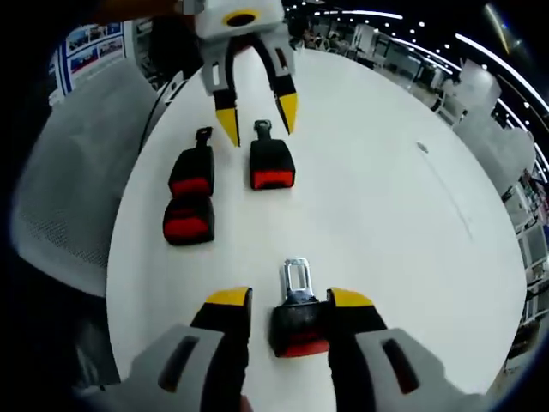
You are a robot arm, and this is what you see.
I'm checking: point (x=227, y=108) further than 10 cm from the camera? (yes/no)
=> yes
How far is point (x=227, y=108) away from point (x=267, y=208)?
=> 11.6 cm
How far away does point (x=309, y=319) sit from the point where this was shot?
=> 11.5 cm
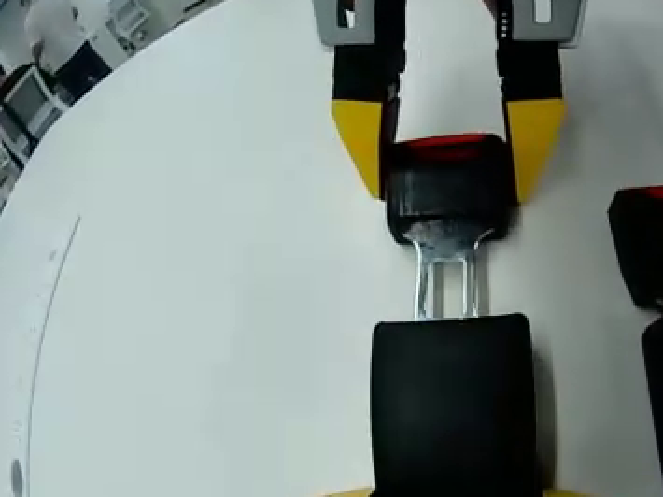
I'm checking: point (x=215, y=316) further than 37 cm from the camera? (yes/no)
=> no
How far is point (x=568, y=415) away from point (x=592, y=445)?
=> 1.4 cm
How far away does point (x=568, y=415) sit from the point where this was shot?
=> 10.6 cm
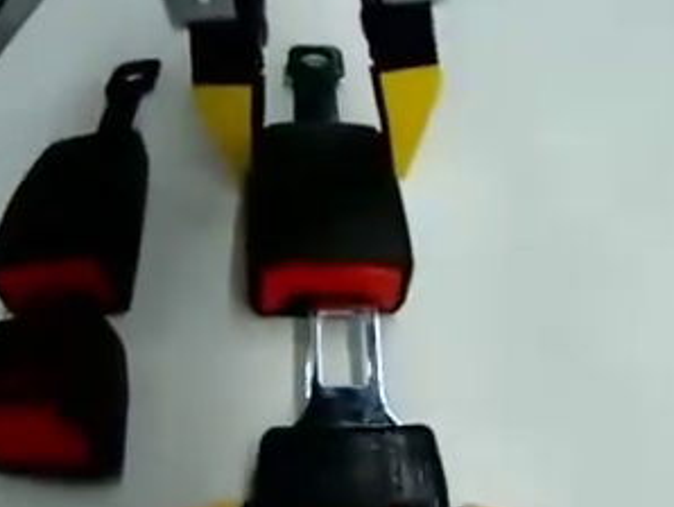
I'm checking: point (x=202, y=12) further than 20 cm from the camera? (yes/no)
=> no
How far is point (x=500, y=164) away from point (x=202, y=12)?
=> 14.5 cm
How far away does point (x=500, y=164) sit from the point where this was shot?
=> 21.3 cm
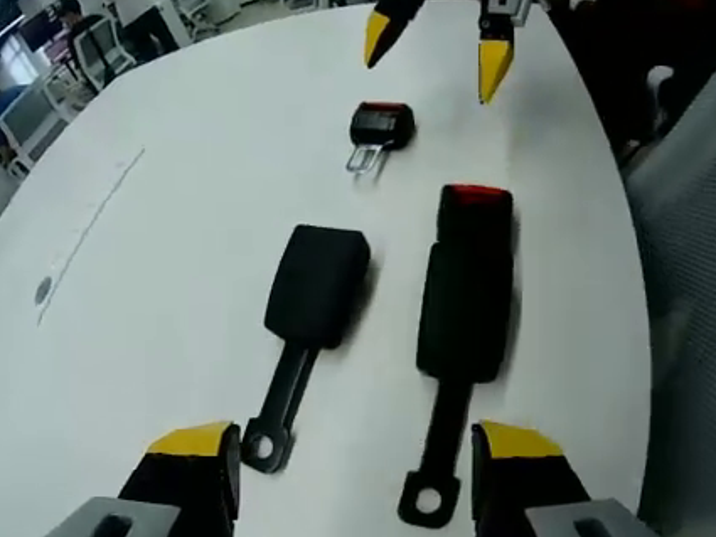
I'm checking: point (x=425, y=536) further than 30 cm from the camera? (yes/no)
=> no
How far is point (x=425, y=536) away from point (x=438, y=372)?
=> 9.3 cm
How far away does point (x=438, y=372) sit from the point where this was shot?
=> 17.9 cm
